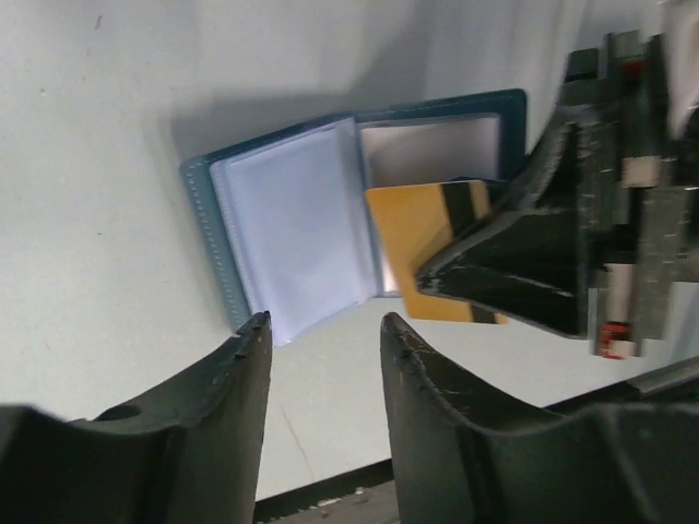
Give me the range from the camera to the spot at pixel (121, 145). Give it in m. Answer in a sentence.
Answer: In camera coordinates, the spot at pixel (121, 145) has a depth of 0.180 m.
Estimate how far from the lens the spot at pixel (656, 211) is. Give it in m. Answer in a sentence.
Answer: In camera coordinates, the spot at pixel (656, 211) has a depth of 0.135 m.
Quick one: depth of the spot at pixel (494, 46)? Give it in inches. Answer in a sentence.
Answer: From the lens, the spot at pixel (494, 46) is about 9.4 in away.
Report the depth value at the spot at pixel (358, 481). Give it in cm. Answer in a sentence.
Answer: The range from the camera to the spot at pixel (358, 481) is 33.2 cm.
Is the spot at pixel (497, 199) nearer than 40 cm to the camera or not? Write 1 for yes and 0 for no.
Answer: 1
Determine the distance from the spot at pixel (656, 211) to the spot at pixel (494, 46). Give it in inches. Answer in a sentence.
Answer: The vector from the spot at pixel (656, 211) to the spot at pixel (494, 46) has a length of 5.5 in.
